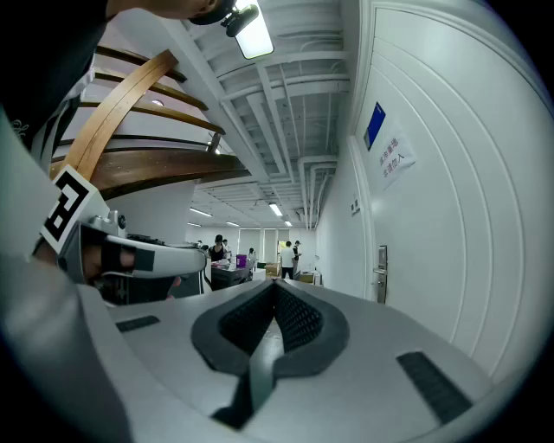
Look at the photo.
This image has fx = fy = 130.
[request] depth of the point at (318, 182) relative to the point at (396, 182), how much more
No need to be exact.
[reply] 2082 mm
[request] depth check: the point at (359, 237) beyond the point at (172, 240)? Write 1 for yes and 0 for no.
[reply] 0
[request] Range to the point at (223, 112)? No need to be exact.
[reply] 1056 mm
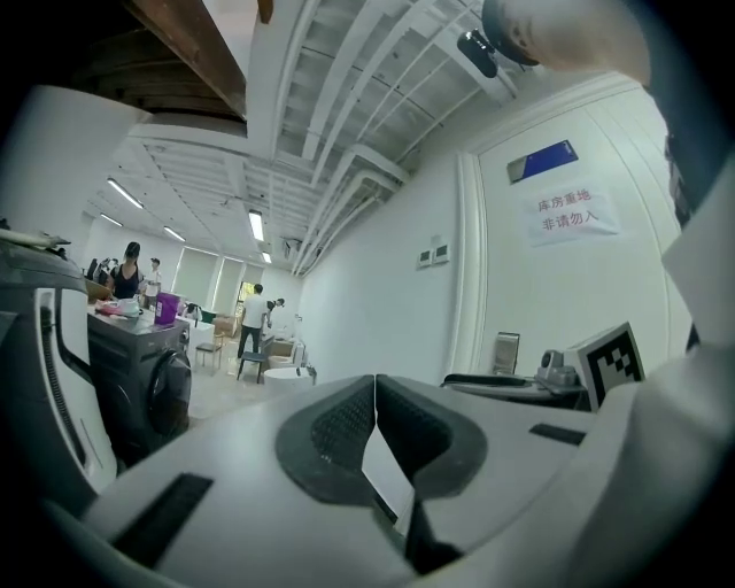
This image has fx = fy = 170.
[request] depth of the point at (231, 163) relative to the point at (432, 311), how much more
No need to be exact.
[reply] 510 mm
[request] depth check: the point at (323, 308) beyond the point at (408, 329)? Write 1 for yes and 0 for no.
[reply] 1
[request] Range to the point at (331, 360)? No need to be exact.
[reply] 1787 mm
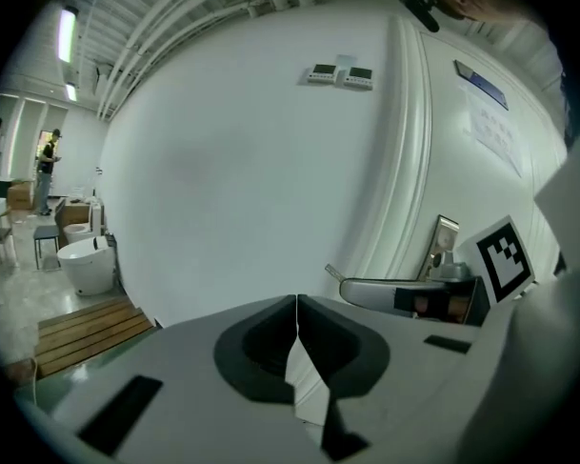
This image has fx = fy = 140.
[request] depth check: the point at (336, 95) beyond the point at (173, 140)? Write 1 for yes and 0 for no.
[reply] 0
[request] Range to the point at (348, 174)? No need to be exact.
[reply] 310 mm
